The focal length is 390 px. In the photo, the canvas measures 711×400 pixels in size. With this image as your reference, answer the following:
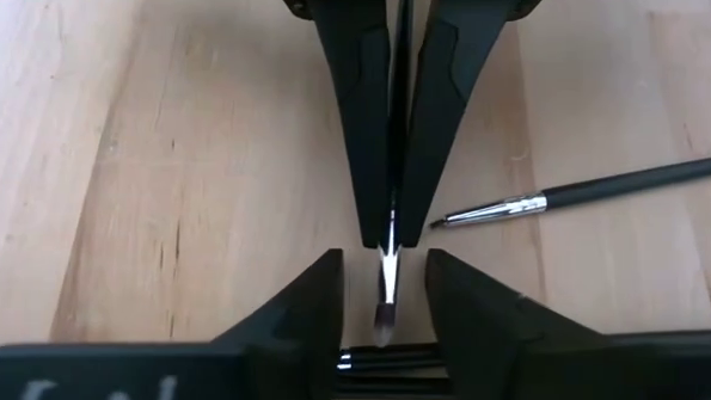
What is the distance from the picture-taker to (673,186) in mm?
121

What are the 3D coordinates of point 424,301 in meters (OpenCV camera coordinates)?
(0.020, 0.029, 0.109)

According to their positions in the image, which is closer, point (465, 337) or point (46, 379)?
point (46, 379)

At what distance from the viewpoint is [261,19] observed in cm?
13.9

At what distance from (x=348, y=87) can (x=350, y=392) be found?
7.8 cm

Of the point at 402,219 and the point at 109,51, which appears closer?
the point at 402,219

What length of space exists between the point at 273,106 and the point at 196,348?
0.340ft

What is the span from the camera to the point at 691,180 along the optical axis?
12.1 centimetres

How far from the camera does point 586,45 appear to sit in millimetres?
137

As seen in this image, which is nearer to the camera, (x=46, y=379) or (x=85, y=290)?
(x=46, y=379)

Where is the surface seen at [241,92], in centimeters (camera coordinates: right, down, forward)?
(-3.8, -3.6, 13.0)

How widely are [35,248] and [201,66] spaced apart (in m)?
0.077

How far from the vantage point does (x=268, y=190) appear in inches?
4.70

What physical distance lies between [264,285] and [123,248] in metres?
0.044

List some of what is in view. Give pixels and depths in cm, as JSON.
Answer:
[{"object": "thin makeup brush", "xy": [387, 252], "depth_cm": 9.8}]

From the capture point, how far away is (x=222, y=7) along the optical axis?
0.141 m

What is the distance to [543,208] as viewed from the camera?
11.6 centimetres

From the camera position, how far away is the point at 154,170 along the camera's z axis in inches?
4.77
